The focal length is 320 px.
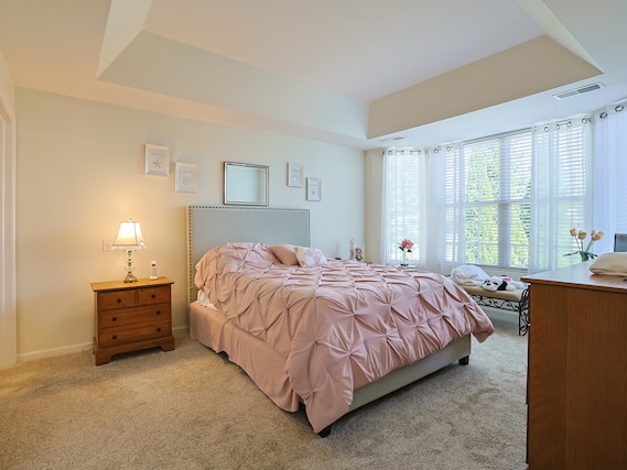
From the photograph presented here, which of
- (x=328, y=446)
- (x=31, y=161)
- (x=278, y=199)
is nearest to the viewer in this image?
(x=328, y=446)

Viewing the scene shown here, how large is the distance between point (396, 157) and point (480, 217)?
5.15ft

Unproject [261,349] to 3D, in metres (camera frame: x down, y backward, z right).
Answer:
(0.82, -2.30, -0.37)

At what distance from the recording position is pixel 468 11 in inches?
102

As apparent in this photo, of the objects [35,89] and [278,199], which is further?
[278,199]

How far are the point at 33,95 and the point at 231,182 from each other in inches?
78.2

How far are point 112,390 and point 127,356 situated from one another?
0.68 m

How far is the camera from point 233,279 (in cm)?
291

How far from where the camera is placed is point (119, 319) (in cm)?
283

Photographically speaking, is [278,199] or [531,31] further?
[278,199]

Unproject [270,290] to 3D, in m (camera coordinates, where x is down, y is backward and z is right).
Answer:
(0.41, -2.39, -0.32)

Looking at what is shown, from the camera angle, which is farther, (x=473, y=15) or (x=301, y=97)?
(x=301, y=97)

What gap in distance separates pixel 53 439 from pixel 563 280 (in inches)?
106

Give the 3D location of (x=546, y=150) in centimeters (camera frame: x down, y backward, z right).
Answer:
(-105, -407, 287)

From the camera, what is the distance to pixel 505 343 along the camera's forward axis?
3329 mm

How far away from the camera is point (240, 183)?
4026 millimetres

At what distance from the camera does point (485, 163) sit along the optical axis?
4707 millimetres

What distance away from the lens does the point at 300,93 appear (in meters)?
3.87

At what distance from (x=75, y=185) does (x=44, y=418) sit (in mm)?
2038

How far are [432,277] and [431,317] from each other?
39cm

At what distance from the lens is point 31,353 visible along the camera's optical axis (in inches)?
111

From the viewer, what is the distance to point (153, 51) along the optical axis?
2849 millimetres

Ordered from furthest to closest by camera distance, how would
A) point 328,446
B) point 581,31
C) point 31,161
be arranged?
point 31,161 > point 581,31 > point 328,446
